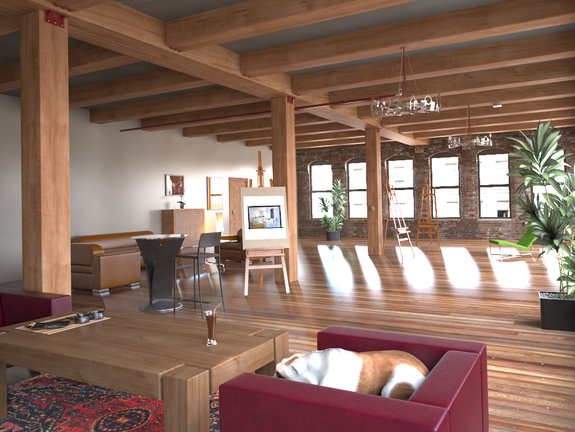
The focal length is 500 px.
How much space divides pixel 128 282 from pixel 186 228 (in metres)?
4.52

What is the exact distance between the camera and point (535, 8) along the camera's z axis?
5091 mm

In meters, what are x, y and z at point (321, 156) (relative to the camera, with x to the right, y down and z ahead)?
(1.24, -1.32, 18.11)

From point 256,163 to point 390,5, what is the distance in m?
11.8

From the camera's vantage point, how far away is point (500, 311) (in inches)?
228

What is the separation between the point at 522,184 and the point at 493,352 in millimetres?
1861

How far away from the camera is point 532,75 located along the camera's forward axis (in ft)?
25.4

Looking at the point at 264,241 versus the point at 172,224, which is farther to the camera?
the point at 172,224

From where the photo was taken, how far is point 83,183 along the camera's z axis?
10457 millimetres

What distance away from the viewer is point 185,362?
2422mm

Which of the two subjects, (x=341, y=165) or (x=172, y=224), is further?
(x=341, y=165)

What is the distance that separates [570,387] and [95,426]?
3130mm

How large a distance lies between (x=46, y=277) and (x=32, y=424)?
1667 mm

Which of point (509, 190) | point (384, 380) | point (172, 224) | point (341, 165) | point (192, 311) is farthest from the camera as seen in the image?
point (341, 165)

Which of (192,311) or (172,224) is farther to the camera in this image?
(172,224)

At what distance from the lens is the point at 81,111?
10459 mm

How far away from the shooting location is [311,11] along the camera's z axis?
4.73 m

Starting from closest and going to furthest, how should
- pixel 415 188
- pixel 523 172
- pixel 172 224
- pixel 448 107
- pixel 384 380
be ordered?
1. pixel 384 380
2. pixel 523 172
3. pixel 448 107
4. pixel 172 224
5. pixel 415 188

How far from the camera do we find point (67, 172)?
4618mm

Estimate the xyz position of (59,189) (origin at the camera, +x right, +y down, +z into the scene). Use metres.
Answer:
(-2.08, -0.03, 4.55)

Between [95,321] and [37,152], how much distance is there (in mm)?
1880

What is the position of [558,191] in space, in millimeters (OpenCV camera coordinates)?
(2612, -14, 4786)

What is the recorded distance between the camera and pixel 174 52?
227 inches
